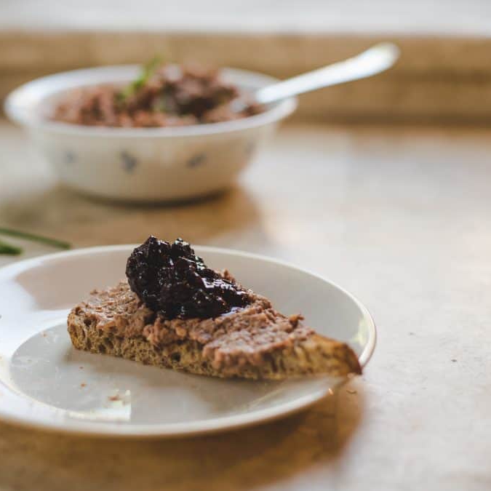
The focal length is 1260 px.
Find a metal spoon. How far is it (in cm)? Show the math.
Position in the image: (328, 76)
Edge pixels: (230, 107), (398, 52)
Size in pixels = √((398 − 230)² + (107 − 52)²) = 177 px
Real size ≈ 10.7 cm
Depth = focal length × real size ÷ size in pixels = 1260 × 10.7 ÷ 177 = 76.2 cm
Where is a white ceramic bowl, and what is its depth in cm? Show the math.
Position in the image: (141, 148)
Edge pixels: (6, 115), (256, 150)
Size in pixels = √((256 − 6)² + (150 − 115)²) = 252 px
Real size ≈ 14.0 cm
Depth = focal length × real size ÷ size in pixels = 1260 × 14.0 ÷ 252 = 70.0 cm
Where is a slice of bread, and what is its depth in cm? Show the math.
Position in the image: (208, 339)
Edge pixels: (67, 320), (357, 360)
Size in pixels = √((357 − 67)² + (360 − 320)²) = 293 px
Real size ≈ 11.7 cm
Depth = focal length × real size ÷ size in pixels = 1260 × 11.7 ÷ 293 = 50.3 cm
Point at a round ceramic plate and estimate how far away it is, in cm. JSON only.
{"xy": [111, 393], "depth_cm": 49.6}
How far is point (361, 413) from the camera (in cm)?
49.4
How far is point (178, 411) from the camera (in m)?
0.48
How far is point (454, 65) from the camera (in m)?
0.90
